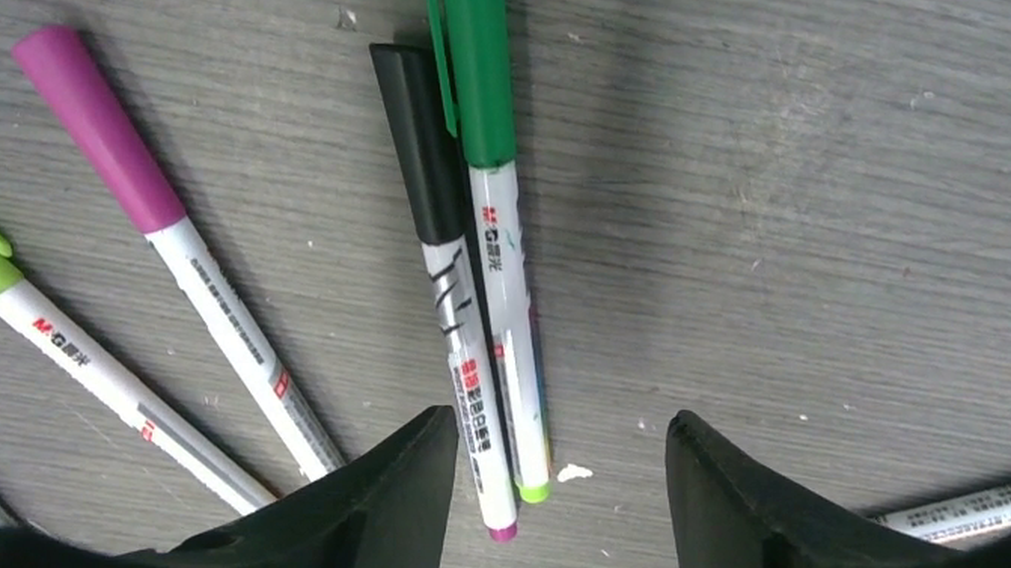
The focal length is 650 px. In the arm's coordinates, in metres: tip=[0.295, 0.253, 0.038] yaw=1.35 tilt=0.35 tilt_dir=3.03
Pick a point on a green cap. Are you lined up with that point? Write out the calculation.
Green cap: at (476, 2)
Going straight down, the gripper lands at: (561, 358)
Error right in the image: about -0.014 m
Error up in the image: about 0.085 m
Image right, in the arm's axes = (cos(yaw), sin(yaw)) = (cos(1.35), sin(1.35)) = (0.219, 0.976)
Image up, in the arm's axes = (-sin(yaw), cos(yaw)) = (-0.976, 0.219)
Move = error right * image right + error up * image up = -0.014 * (0.219, 0.976) + 0.085 * (-0.976, 0.219) = (-0.086, 0.005) m
New position = tip + move = (0.295, 0.253) + (-0.086, 0.005) = (0.209, 0.258) m
Length of the move = sqrt((-0.086)^2 + 0.005^2) = 0.086 m
Lined up (within 0.02 m)? 0.086 >= 0.02, so no
